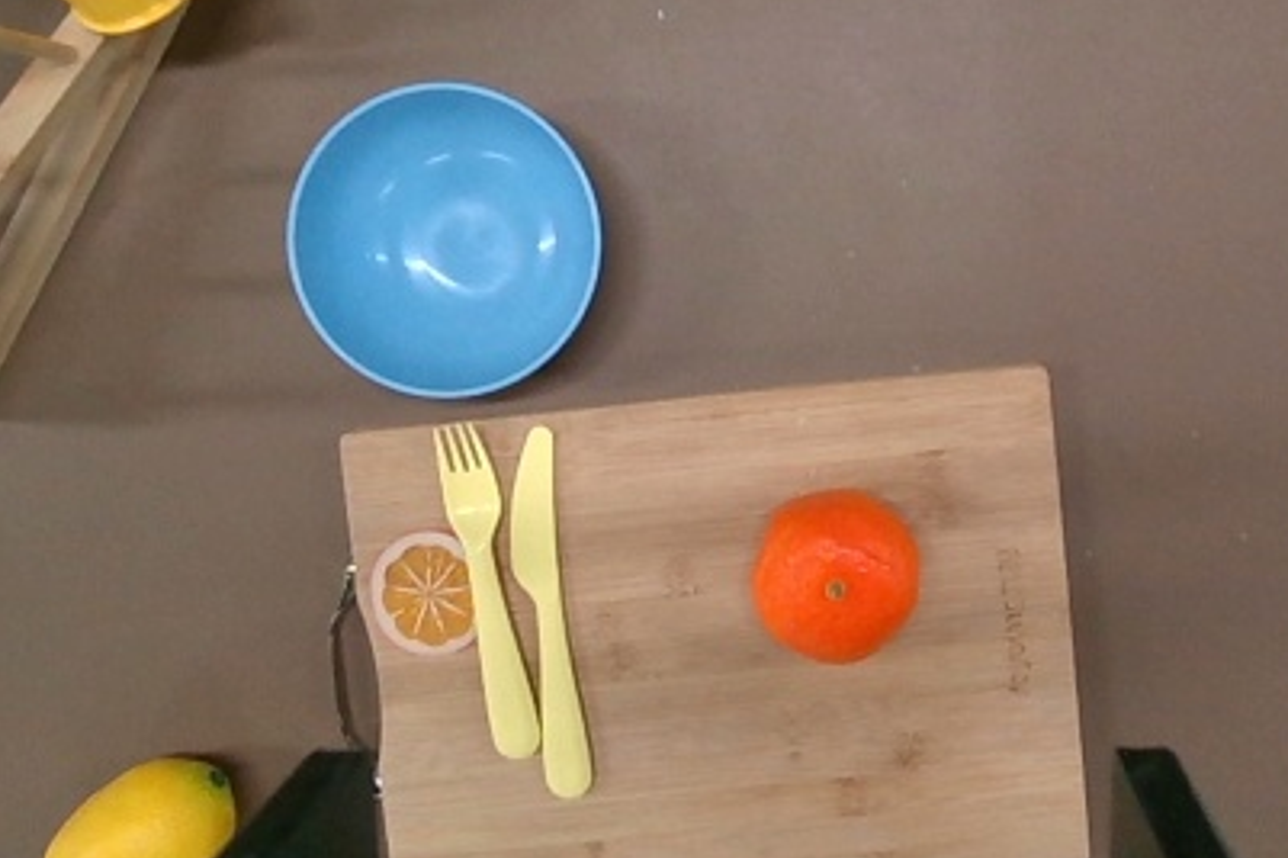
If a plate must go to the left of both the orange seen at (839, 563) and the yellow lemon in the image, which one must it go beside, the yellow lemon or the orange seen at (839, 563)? The yellow lemon.
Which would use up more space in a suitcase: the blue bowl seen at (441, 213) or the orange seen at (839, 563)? The blue bowl.
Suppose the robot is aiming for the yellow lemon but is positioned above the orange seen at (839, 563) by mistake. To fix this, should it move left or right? Left.
